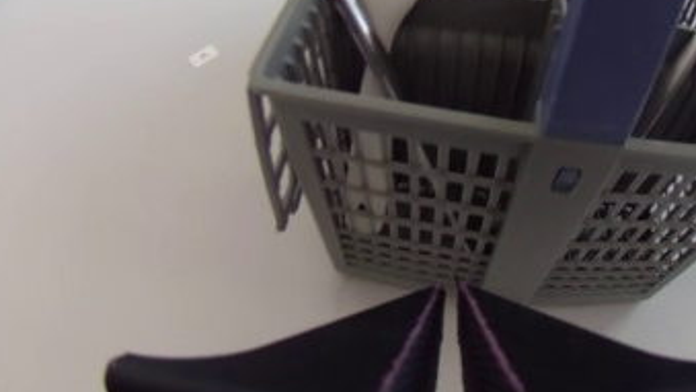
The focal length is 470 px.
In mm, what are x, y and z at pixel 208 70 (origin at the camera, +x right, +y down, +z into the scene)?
(-93, -79, 287)

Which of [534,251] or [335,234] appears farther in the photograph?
[335,234]

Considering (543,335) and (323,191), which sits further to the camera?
(323,191)

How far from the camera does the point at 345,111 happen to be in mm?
117

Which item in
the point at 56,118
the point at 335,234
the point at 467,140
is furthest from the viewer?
the point at 56,118

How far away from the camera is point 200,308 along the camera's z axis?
204 millimetres

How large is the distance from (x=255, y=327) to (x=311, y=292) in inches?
1.16

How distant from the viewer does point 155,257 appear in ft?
0.724

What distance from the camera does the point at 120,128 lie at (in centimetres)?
27.2

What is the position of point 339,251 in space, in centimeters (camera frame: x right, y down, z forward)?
(-0.4, 2.2, 18.4)

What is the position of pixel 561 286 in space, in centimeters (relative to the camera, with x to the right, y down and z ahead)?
(8.4, 3.7, 16.9)

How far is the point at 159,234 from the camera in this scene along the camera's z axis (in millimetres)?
227

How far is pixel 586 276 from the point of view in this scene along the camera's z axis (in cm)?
16.1

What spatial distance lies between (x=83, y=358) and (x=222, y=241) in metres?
0.098

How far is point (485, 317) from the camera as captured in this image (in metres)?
0.074

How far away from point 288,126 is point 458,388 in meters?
0.120

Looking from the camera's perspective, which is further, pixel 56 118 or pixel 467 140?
pixel 56 118

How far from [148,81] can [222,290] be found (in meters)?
0.165

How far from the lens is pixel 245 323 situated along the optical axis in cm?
19.8

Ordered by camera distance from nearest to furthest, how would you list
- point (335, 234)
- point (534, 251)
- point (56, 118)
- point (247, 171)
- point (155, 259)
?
point (534, 251) < point (335, 234) < point (155, 259) < point (247, 171) < point (56, 118)

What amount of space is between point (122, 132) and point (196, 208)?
0.087 metres

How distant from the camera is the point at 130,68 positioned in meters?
0.302

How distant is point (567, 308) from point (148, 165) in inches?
9.09
